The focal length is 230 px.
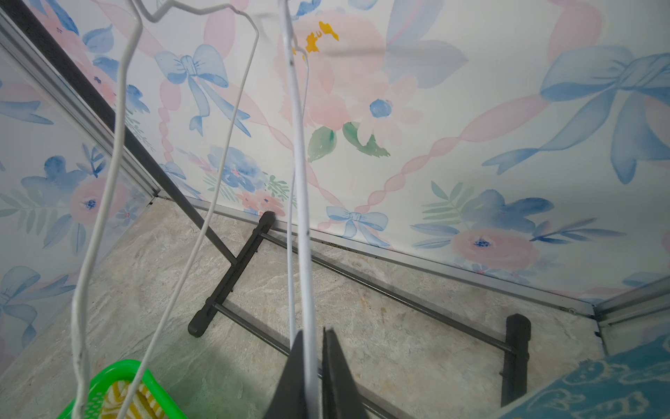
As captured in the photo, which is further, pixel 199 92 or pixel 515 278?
pixel 515 278

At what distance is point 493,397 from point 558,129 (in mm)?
405

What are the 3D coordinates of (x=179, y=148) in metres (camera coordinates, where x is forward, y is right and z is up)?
(0.584, -0.350, 0.141)

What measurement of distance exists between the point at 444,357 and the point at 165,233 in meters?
0.735

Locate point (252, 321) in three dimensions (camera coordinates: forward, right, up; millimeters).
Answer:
(508, -147, -225)

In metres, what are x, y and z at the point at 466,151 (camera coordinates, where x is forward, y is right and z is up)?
(0.341, 0.213, 0.080)

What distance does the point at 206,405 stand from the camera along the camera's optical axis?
1.416ft

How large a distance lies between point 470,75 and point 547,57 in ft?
0.218

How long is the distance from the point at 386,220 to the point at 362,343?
0.780 ft

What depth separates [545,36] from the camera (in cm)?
23.0

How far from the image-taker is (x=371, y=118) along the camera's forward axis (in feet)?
1.165

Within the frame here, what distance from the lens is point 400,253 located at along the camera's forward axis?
0.569 m

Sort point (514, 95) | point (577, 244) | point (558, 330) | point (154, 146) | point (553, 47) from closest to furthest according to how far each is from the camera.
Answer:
point (553, 47), point (514, 95), point (577, 244), point (558, 330), point (154, 146)

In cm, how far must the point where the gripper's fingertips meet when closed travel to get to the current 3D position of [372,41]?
31.0

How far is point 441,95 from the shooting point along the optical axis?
29.9 cm

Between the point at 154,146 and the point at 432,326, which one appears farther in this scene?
the point at 154,146

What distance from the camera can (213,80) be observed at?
40.1 cm

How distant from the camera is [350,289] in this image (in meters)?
0.526

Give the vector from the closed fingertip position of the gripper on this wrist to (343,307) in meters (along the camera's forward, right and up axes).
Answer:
(0.410, 0.049, -0.145)

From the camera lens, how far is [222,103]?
1.415 ft

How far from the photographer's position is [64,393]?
467mm

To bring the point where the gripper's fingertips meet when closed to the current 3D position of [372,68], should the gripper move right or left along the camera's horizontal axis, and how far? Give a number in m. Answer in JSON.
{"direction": "right", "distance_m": 0.067}

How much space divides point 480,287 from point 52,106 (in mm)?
1038

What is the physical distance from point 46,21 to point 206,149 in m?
0.317

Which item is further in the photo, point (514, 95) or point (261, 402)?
point (261, 402)

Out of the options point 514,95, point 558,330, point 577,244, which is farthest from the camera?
point 558,330

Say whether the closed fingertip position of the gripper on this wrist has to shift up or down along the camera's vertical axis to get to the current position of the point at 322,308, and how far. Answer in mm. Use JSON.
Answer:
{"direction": "down", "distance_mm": 148}
